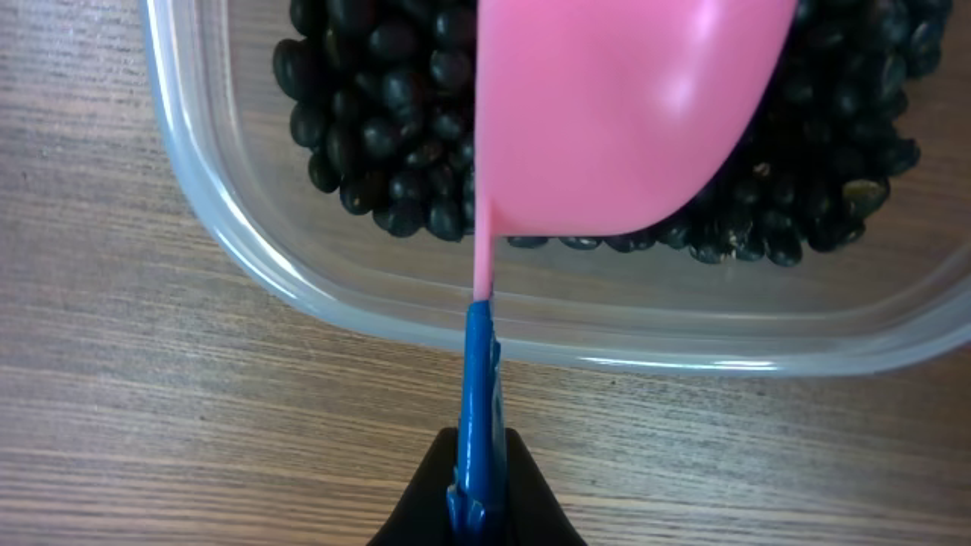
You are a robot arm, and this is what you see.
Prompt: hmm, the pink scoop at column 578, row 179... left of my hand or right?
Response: My answer: right.

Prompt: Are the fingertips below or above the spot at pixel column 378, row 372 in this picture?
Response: The fingertips appear below the spot at pixel column 378, row 372 in the picture.

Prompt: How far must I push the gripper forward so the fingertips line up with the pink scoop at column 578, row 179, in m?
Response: That'd be 0.016 m.

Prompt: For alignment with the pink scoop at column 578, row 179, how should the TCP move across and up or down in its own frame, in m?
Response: You'd move 0.018 m to the right and 0.049 m up.

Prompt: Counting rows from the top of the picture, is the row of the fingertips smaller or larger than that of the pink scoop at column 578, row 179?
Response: The row number is larger for the fingertips.

